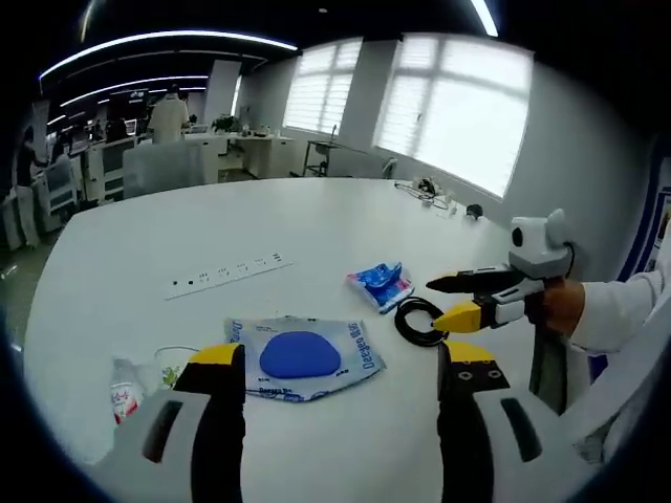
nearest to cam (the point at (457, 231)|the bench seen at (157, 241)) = bench seen at (157, 241)
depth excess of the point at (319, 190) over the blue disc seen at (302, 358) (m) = 0.699
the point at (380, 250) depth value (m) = 0.610
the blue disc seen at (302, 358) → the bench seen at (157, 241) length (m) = 0.450
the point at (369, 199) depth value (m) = 1.017
